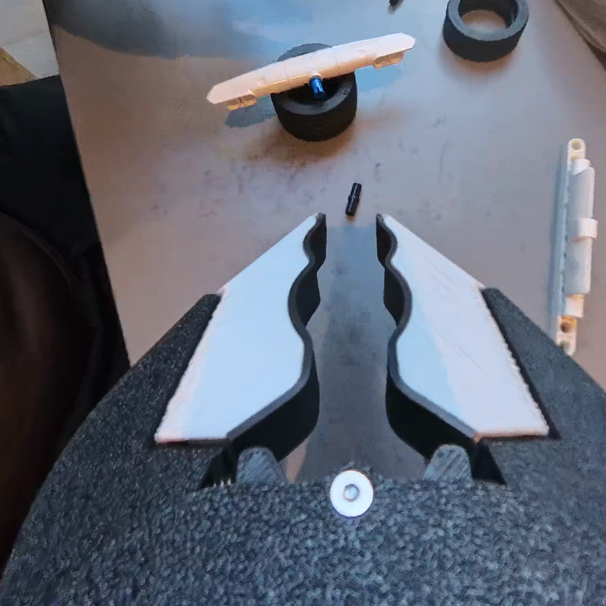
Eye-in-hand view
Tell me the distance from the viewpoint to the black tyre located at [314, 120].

Roughly 6.7 in from the viewpoint.

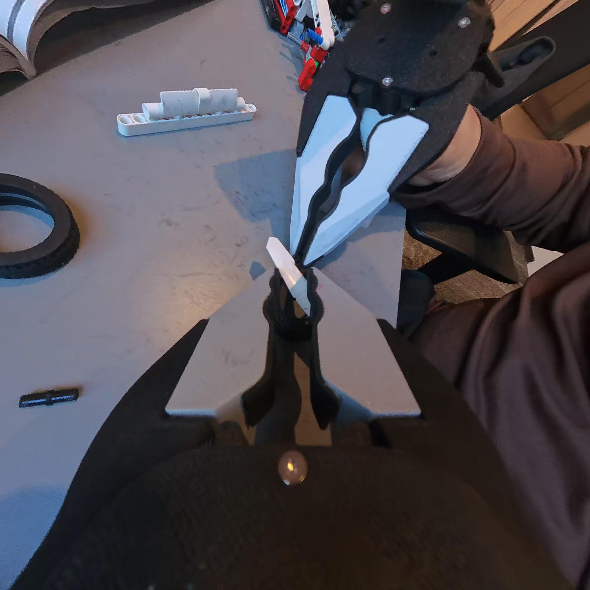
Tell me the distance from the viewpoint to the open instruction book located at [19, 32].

Roughly 4.6 in from the viewpoint.

